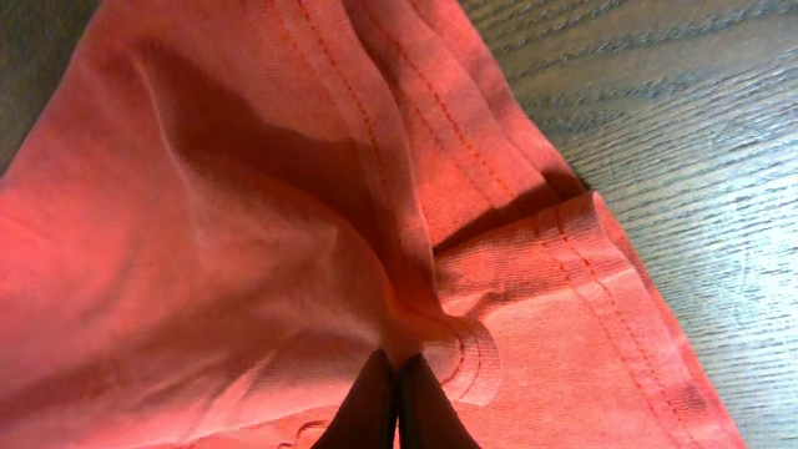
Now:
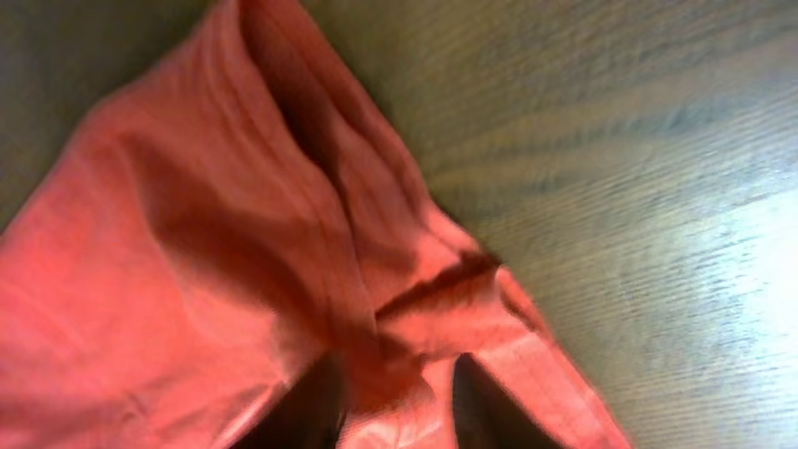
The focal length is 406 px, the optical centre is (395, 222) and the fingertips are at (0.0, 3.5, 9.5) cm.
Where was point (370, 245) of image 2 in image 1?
[434, 164]
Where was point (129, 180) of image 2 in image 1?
[145, 92]
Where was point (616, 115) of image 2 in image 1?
out of view
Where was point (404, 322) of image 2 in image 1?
[470, 257]
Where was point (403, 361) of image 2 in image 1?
[466, 302]
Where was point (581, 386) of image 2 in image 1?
[673, 328]
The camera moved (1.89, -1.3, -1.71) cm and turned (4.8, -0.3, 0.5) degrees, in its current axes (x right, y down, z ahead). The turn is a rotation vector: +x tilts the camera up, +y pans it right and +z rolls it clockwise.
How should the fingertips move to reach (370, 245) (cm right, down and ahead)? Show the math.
Same point in image 1: (434, 164)
Lens distortion: small
Without the rotation = (434, 164) rotated by (-4.8, 0.3, -0.5) degrees = (435, 198)
Shift in x = 435 - 370 = 65 px
Pixels from centre = 435 - 395 = 40 px
Depth = (focal length * move right - pixels from centre * move ahead) / shift = (406 * 1.89 - 40 * (-1.71)) / 65 = (767.34 - (-68.4)) / 65 = 835.74 / 65 = 12.9 cm
Right of the camera = (x - centre x) * depth / focal length = (370 - 395) * 12.9 / 406 = -0.8 cm
Down from the camera = (y - centre y) * depth / focal length = (245 - 222) * 12.9 / 406 = 0.7 cm
From the fingertips = (right, down, depth) - fingertips = (-0.8, 0.7, 12.9) - (0.0, 3.5, 9.5) = (-0.8, -2.8, 3.4) cm
If I closed now, would that point be between the fingertips? no
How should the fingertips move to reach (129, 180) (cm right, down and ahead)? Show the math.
Same point in image 1: (145, 92)
Lens distortion: small
Without the rotation = (145, 92) rotated by (-4.8, 0.3, -0.5) degrees = (153, 131)
Shift in y = 131 - 180 = -49 px
Pixels from centre = 131 - 222 = -91 px
Depth = (focal length * move down - pixels from centre * move ahead) / shift = (406 * (-1.3) - (-91) * (-1.71)) / (-49) = (-527.8 - 155.61) / (-49) = -683.41 / (-49) = 13.9 cm
Right of the camera = (x - centre x) * depth / focal length = (129 - 395) * 13.9 / 406 = -9.1 cm
Down from the camera = (y - centre y) * depth / focal length = (180 - 222) * 13.9 / 406 = -1.4 cm
From the fingertips = (right, down, depth) - fingertips = (-9.1, -1.4, 13.9) - (0.0, 3.5, 9.5) = (-9.1, -4.9, 4.4) cm
If I closed now, would that point be between the fingertips? no
